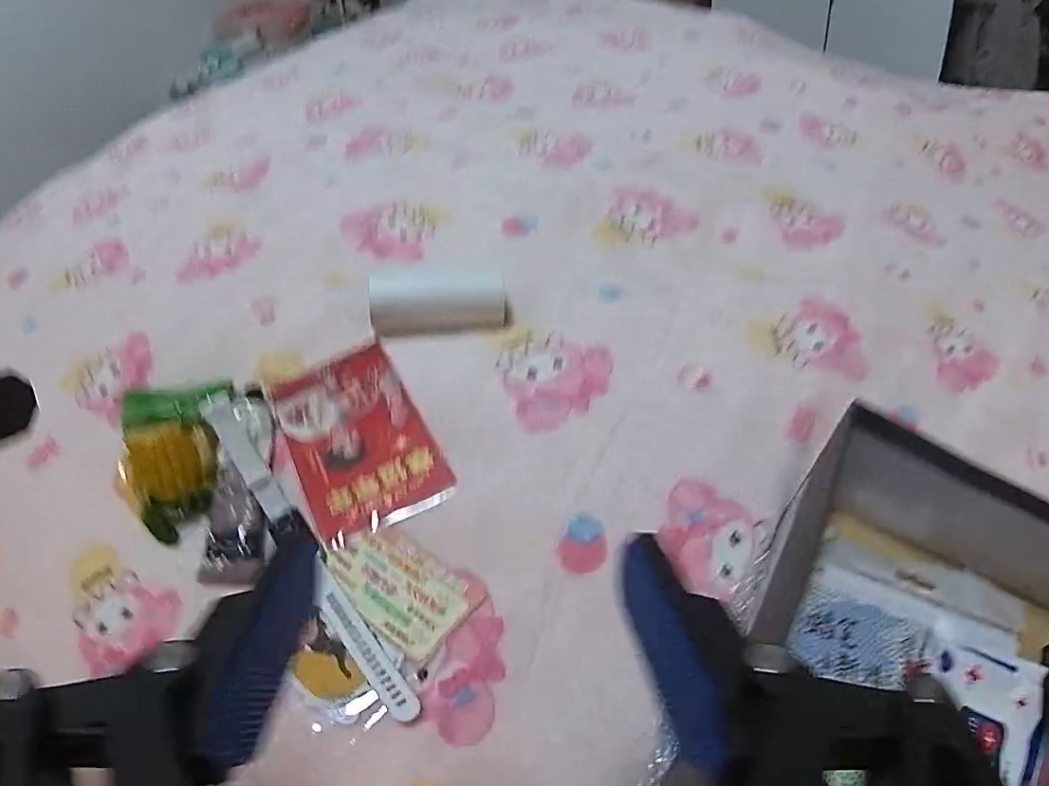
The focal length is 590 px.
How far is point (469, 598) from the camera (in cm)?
29.3
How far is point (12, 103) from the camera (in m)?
1.29
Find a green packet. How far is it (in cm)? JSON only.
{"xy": [173, 447], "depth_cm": 34.1}
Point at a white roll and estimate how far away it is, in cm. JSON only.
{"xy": [438, 307], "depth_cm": 41.6}
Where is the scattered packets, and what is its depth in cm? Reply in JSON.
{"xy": [362, 462], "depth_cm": 35.6}
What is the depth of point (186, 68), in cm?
176.2
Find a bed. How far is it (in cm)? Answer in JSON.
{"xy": [666, 196], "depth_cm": 51.3}
